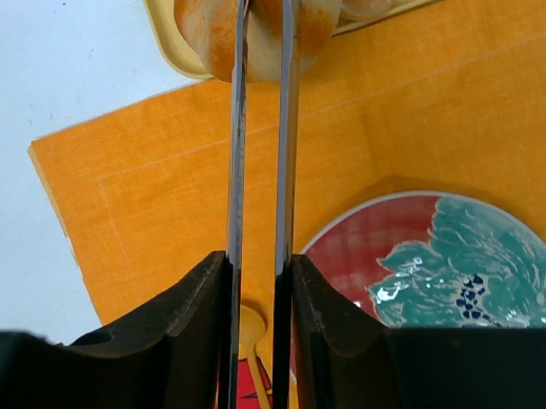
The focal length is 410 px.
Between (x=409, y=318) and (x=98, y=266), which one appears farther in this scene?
(x=98, y=266)

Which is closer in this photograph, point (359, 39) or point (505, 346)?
point (505, 346)

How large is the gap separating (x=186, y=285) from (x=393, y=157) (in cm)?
23.4

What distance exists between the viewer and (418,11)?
0.28 metres

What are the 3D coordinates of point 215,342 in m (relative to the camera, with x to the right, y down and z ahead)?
(-0.016, 0.038, 0.113)

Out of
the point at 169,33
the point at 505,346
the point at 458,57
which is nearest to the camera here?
the point at 505,346

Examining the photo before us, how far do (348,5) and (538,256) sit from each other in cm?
21.3

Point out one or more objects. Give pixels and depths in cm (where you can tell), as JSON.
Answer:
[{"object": "bread", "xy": [206, 18], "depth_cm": 20.4}, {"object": "yellow tray", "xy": [169, 34]}]

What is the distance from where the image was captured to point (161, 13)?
313mm

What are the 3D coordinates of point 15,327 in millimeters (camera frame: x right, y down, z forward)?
(-254, 121, 399)

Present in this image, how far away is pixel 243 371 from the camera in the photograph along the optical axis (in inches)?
14.25

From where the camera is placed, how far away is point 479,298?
12.17 inches

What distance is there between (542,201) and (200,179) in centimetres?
25.7

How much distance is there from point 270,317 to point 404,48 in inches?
9.18

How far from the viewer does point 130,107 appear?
33.2 cm

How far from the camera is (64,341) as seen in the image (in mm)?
392

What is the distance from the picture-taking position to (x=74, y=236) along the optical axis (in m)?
0.36

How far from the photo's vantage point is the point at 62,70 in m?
0.34
